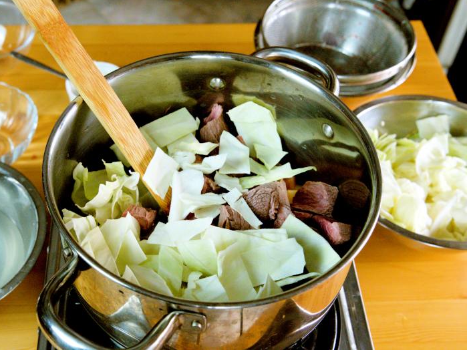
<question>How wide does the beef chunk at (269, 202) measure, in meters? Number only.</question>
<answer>0.042</answer>
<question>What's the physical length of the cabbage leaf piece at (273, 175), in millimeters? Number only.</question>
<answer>76</answer>
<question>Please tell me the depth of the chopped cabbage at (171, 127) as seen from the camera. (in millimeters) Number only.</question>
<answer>820</answer>
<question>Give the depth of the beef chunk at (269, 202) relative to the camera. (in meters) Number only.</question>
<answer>0.761</answer>
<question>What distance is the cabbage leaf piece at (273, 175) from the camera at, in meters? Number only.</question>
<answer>0.801</answer>
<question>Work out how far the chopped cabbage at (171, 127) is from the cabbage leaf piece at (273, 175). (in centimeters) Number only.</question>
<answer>11.7</answer>
